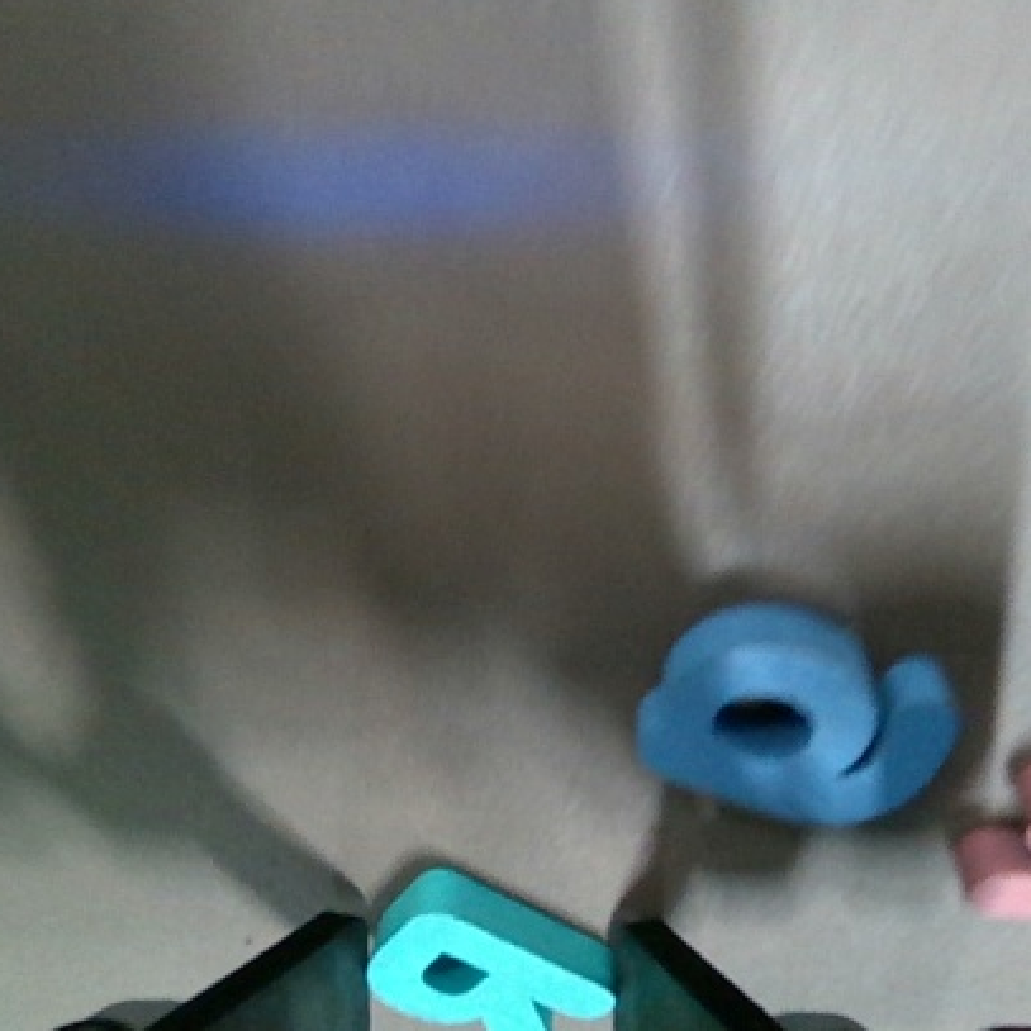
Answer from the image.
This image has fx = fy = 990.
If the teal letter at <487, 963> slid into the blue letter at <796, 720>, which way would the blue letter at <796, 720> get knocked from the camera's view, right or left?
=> Right.
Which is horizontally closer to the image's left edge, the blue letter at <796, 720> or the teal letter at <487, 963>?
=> The teal letter.
